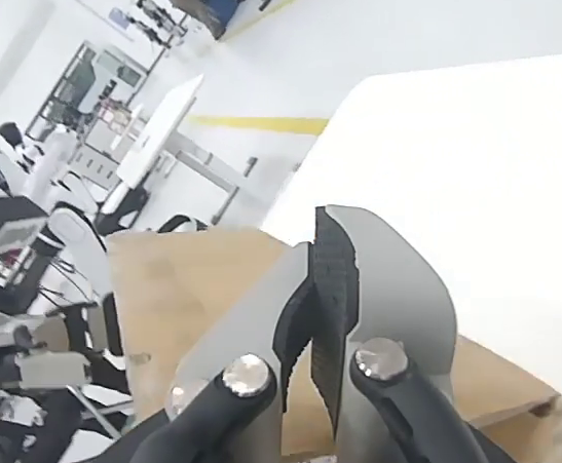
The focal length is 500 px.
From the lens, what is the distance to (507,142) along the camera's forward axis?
44.5 cm

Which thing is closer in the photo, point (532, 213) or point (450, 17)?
point (532, 213)

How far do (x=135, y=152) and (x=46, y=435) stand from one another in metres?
1.288

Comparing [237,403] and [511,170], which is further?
[511,170]

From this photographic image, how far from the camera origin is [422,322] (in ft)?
0.300

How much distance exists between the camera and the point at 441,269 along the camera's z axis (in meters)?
0.436

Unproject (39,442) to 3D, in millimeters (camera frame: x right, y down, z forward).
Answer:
(-851, 742, 1746)

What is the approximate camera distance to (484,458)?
0.068m

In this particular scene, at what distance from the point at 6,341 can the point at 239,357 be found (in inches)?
13.32

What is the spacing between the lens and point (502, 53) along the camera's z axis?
1561mm

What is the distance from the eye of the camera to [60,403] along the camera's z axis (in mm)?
1782

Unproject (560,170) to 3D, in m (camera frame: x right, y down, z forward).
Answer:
(0.221, -0.048, 0.378)

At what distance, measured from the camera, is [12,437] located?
1.673 meters

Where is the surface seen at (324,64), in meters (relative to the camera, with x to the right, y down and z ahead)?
(0.230, -0.962, 2.877)

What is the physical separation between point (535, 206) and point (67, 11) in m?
7.385

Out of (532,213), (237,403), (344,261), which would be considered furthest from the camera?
(532,213)

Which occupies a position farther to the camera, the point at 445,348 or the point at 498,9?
the point at 498,9

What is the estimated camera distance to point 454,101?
555 millimetres

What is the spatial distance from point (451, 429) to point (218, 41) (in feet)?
20.872

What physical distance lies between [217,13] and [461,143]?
5.929 m

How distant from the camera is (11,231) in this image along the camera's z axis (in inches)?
15.20

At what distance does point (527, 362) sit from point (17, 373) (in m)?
0.348

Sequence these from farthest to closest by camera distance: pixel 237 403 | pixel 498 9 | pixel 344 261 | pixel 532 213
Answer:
1. pixel 498 9
2. pixel 532 213
3. pixel 344 261
4. pixel 237 403
